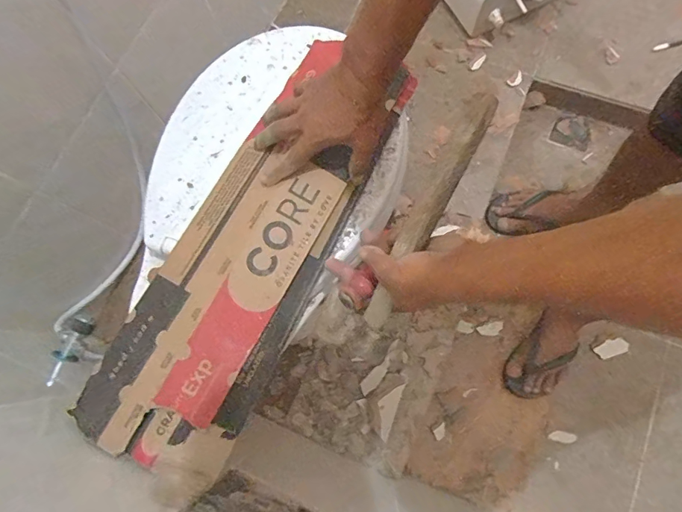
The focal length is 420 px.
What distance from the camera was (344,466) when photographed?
0.86 m

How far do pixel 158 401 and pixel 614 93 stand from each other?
1243mm

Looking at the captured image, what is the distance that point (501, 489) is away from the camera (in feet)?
3.02

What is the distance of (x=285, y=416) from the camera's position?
888 millimetres

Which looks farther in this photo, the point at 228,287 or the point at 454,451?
the point at 454,451

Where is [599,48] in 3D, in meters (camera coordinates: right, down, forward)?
(0.667, -0.534, 1.095)

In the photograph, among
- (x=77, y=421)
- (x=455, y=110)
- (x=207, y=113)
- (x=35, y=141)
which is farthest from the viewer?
(x=455, y=110)

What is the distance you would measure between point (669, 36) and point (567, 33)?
0.25 meters

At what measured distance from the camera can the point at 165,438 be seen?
1.584ft

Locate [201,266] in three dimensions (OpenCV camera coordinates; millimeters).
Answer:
(-174, 13, 531)

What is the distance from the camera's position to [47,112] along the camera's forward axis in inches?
28.27

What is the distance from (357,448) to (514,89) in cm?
92.3

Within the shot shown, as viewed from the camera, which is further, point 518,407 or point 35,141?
point 518,407

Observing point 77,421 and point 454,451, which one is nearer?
point 77,421

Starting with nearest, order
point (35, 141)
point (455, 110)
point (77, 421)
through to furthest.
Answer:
point (77, 421)
point (35, 141)
point (455, 110)

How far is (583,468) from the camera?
931mm

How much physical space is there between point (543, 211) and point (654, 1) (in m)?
0.65

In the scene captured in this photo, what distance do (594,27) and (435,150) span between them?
1.800 feet

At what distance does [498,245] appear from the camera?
1001 millimetres

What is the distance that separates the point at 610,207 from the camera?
93.7 centimetres

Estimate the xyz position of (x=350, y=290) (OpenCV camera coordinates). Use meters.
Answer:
(0.010, 0.039, 0.472)

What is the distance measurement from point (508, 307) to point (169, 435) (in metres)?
0.78

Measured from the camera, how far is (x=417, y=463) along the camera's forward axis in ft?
3.02
